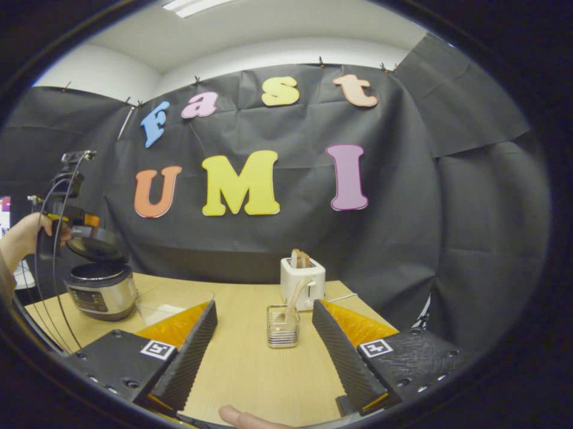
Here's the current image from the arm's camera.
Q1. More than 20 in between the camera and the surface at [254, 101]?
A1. Yes.

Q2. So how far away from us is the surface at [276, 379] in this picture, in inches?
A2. 9.4 in.

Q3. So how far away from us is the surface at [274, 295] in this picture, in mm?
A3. 689 mm.

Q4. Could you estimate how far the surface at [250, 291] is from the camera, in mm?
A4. 727 mm.

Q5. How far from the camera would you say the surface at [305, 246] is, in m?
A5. 0.779 m.

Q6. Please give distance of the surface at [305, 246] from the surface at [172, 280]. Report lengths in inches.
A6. 25.6 in.

